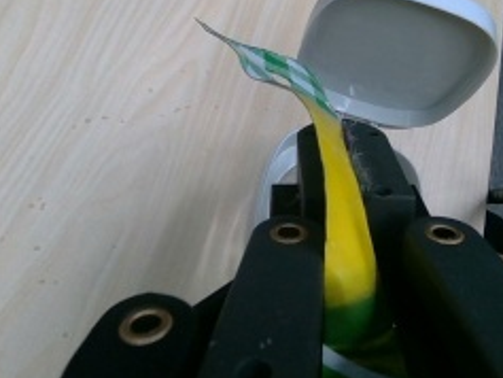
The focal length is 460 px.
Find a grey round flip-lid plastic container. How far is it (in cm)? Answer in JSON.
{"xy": [397, 47], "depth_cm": 19.0}
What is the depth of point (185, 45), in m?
0.344
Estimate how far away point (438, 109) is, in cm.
21.4
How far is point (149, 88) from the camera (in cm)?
32.2
